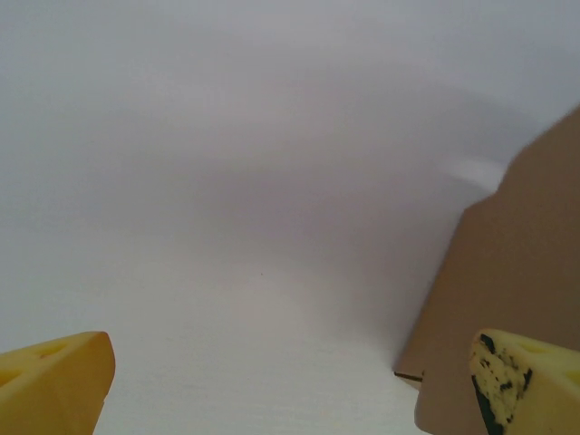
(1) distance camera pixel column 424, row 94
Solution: About 0.326 m.
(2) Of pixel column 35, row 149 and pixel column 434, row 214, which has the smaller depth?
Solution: Pixel column 35, row 149.
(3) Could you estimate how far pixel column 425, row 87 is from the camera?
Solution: About 0.329 m.
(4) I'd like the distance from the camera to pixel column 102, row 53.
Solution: About 0.276 m.
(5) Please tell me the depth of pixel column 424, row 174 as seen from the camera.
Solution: About 0.299 m.
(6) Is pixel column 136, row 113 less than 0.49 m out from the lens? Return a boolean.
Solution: True
